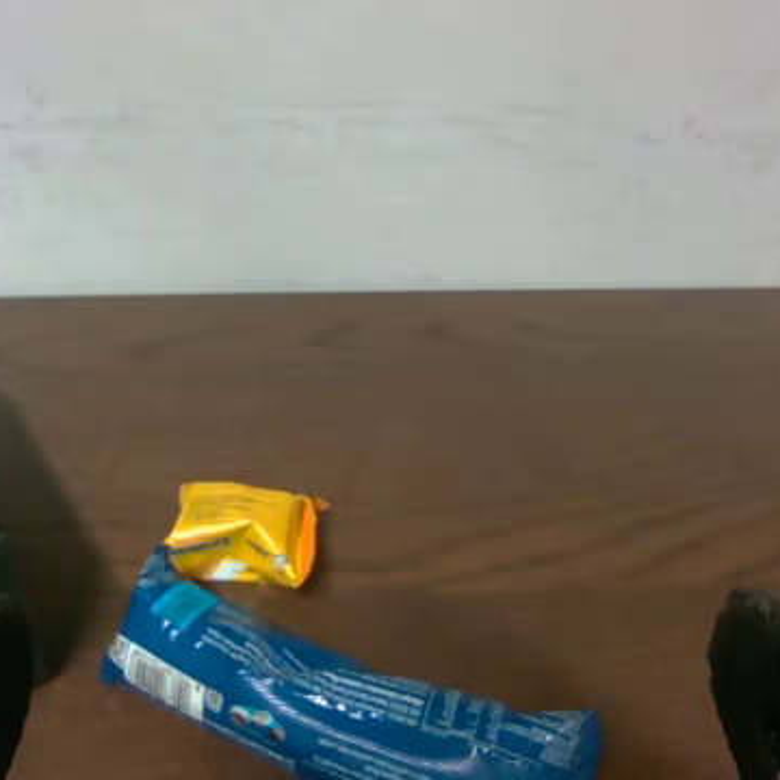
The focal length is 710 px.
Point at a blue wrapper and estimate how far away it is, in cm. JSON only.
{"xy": [341, 722], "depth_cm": 22.5}
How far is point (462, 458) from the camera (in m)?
0.41
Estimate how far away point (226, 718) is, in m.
0.24
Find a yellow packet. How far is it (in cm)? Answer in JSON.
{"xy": [239, 540], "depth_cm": 31.1}
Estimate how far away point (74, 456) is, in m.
0.41
